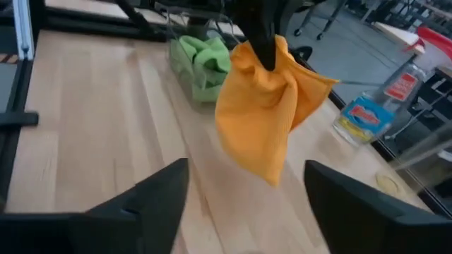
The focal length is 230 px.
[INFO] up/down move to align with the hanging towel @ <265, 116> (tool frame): down by 2.8 centimetres
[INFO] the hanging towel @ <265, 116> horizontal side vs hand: right
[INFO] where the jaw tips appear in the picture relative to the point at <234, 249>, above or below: above
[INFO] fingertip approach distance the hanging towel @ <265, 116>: 16.6 centimetres
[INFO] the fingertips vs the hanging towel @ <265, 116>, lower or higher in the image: lower
